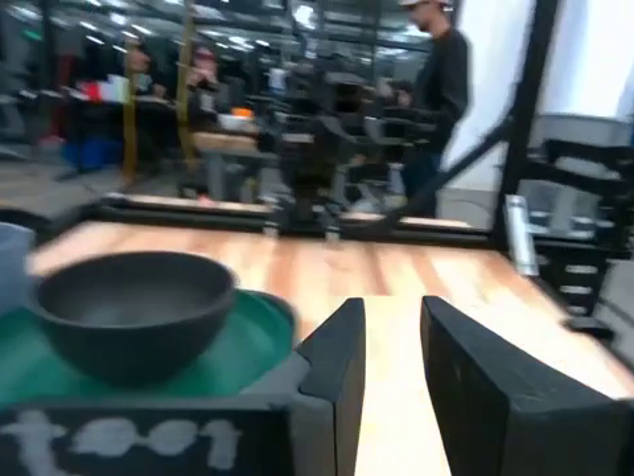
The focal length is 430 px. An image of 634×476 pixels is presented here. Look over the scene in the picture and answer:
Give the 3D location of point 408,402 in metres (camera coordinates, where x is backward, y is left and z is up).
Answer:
(-0.372, -0.082, -0.146)

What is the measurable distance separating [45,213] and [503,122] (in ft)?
2.49

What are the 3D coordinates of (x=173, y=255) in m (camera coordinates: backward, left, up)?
(-0.432, 0.139, -0.017)

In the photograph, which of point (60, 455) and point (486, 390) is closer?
point (60, 455)

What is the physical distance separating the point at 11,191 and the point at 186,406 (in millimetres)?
4339

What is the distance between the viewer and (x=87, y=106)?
13.392 ft

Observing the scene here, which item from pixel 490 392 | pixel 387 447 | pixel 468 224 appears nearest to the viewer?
pixel 490 392

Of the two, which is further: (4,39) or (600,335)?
(4,39)

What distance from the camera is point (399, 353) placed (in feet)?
1.46

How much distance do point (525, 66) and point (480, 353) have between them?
29.20 inches

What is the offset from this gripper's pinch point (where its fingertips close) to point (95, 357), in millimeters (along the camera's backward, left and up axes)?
(-205, 175, -64)

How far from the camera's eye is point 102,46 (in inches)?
163.72

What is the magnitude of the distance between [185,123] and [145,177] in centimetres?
62.7

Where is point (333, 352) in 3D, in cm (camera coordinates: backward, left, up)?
(-7.4, -0.3, -2.0)

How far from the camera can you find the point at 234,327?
1.459ft

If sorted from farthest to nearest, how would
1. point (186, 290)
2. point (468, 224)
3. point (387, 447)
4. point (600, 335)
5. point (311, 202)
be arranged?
point (468, 224) → point (311, 202) → point (600, 335) → point (186, 290) → point (387, 447)

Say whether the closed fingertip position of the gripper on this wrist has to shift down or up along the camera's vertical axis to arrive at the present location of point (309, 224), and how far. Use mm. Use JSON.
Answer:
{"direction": "up", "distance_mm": 45}

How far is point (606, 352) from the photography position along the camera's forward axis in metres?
0.47

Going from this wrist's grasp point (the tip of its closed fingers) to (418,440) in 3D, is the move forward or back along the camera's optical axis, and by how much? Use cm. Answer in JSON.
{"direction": "forward", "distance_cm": 22.1}

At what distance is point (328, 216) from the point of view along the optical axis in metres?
0.78

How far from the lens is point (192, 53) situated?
13.414 feet

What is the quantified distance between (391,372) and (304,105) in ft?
1.30

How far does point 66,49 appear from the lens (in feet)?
13.74

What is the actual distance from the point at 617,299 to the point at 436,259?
259.9 centimetres

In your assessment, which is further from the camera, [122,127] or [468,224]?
[122,127]

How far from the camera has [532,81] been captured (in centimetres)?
67.4

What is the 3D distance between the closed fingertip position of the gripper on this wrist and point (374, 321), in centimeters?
40.5
